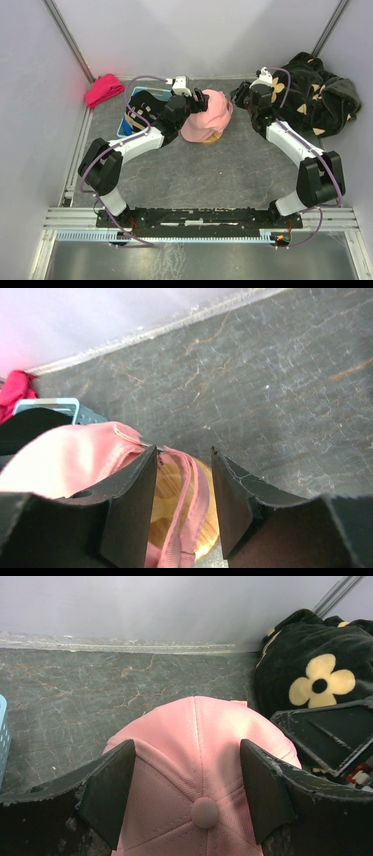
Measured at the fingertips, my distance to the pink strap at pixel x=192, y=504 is 5 cm.
